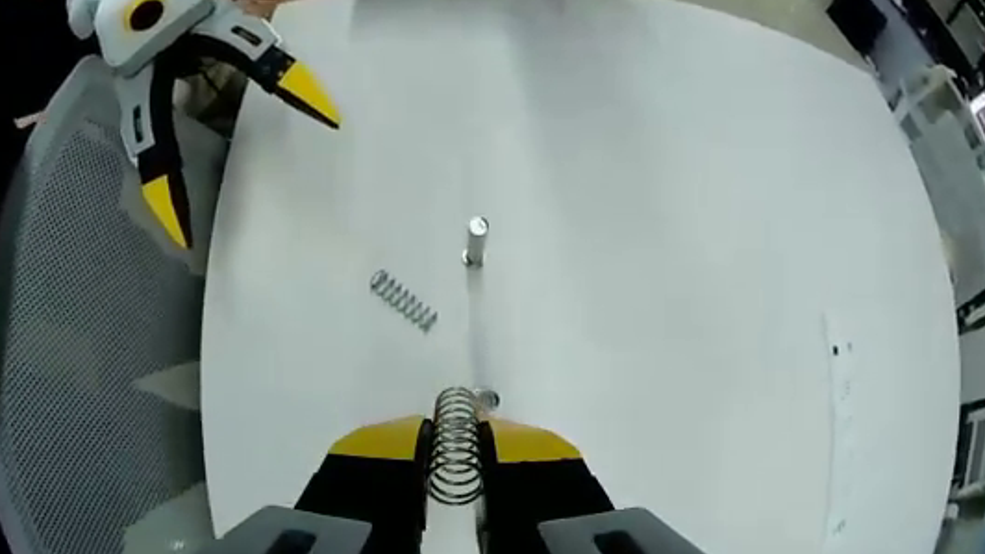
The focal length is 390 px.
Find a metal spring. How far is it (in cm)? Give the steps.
Pixel: (384, 284)
Edges: (372, 276), (433, 325)
Span in pixels = sqrt((433 - 372)**2 + (325 - 276)**2) = 78 px
Physical span ~ 5.5 cm
Depth = focal length * physical span / span in pixels = 390 * 5.5 / 78 = 27.5 cm
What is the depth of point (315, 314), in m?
0.27
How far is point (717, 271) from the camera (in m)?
0.27
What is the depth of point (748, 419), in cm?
22.8
